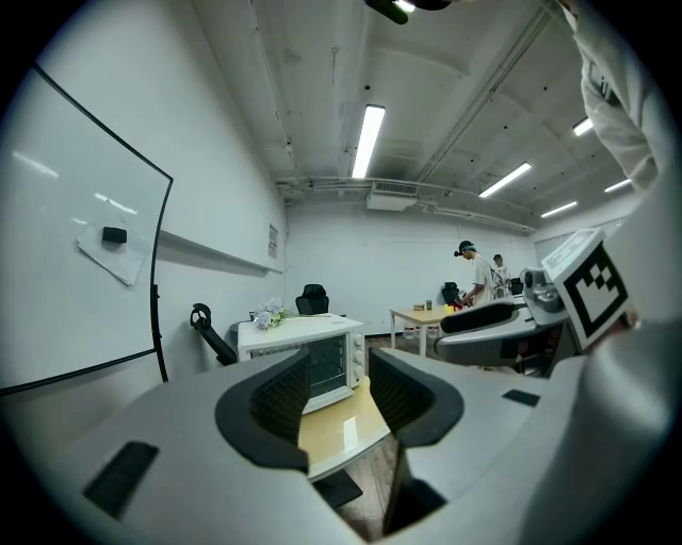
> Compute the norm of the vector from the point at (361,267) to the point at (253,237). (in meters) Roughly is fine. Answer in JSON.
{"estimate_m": 2.2}
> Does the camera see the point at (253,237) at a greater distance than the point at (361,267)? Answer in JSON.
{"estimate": false}
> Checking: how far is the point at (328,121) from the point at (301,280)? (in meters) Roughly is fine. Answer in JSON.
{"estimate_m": 2.8}
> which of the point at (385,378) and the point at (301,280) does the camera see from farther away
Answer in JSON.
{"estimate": "point at (301,280)"}
